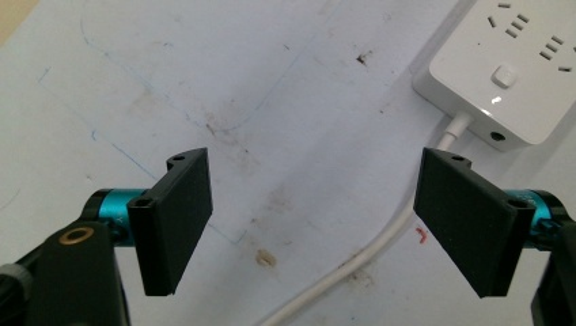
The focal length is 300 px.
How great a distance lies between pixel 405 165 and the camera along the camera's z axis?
21.3cm

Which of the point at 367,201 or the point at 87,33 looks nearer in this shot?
the point at 367,201

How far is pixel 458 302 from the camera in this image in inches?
7.97

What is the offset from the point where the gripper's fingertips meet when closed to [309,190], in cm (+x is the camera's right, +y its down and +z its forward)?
(0.6, 1.3, 10.3)

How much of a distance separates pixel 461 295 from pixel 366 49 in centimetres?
18.9

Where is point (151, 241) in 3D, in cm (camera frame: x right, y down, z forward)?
(-3.3, 1.9, 7.2)

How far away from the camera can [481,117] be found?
0.623ft

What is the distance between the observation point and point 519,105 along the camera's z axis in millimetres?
184

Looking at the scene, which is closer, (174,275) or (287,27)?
(174,275)

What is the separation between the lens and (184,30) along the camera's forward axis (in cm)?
23.5

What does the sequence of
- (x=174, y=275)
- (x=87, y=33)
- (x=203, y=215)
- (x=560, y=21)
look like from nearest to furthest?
(x=174, y=275) → (x=203, y=215) → (x=560, y=21) → (x=87, y=33)

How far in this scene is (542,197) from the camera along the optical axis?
0.08 m

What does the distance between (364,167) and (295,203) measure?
5.7cm

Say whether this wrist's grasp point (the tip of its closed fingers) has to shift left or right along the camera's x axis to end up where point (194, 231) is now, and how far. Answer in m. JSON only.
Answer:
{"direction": "left", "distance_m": 0.039}

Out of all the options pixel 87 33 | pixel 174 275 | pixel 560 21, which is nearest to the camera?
pixel 174 275

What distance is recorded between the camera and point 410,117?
216 millimetres

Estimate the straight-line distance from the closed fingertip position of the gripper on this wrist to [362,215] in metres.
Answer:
0.11

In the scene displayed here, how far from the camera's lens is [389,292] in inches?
8.10

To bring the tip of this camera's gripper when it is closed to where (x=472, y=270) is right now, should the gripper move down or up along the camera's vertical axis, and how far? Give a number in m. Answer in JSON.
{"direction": "down", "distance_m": 0.022}

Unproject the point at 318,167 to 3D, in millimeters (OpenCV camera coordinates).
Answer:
(22, 3, 217)

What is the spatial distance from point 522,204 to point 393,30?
0.19 meters

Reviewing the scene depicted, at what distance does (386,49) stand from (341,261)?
16.1 cm

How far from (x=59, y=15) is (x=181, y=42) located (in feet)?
0.36

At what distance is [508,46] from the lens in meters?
0.19

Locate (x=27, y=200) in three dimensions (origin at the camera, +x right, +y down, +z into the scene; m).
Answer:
(-0.204, 0.029, 0.229)

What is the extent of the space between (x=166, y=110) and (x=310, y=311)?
0.604 feet

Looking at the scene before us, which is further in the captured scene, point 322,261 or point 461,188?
point 322,261
